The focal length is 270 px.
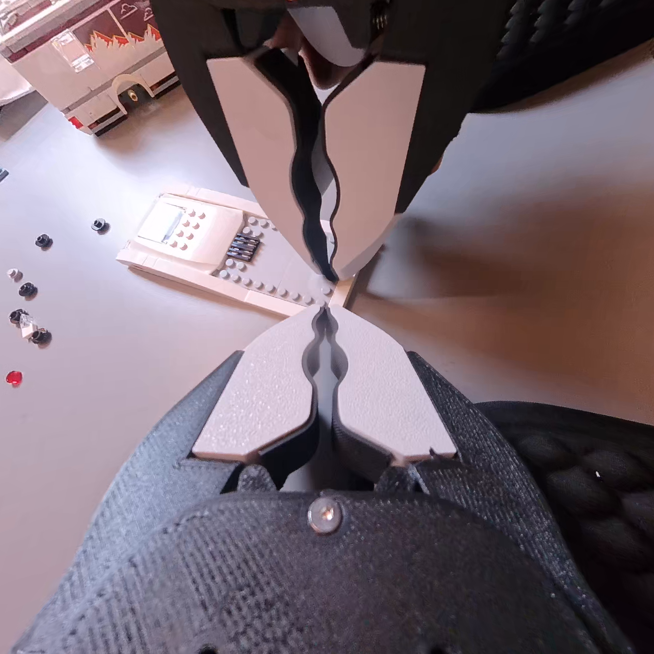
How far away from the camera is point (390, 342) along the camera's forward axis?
0.331ft

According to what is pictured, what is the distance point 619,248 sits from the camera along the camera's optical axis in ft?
0.45

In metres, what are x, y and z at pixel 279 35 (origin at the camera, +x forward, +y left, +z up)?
(0.089, 0.015, 0.095)

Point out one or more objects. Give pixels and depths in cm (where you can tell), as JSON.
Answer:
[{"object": "flat toy-brick assembly", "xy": [198, 244], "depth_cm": 17.2}, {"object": "red clear stud", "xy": [14, 378]}, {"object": "table", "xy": [106, 407], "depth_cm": 16.0}]

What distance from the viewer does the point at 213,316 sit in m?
0.17

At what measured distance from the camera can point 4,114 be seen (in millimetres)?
295

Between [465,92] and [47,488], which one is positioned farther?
[47,488]

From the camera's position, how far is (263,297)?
0.16 m

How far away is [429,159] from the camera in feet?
0.27

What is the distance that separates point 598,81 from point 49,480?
0.40 m

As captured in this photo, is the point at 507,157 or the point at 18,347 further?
the point at 18,347

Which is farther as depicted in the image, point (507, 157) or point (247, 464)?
point (507, 157)

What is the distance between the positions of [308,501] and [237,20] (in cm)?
11.7

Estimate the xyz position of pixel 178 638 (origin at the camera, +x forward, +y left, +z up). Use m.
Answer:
(0.037, 0.020, -0.042)

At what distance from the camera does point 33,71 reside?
0.20 meters

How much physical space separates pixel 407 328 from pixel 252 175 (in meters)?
0.10

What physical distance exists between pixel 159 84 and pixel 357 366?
32.2 cm

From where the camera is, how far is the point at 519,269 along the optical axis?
0.14 meters
